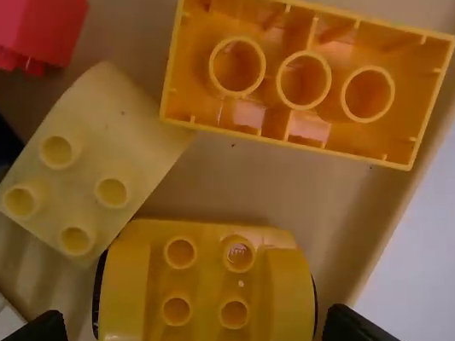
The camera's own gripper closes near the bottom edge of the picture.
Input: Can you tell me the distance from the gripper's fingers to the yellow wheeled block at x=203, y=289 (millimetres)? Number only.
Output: 12
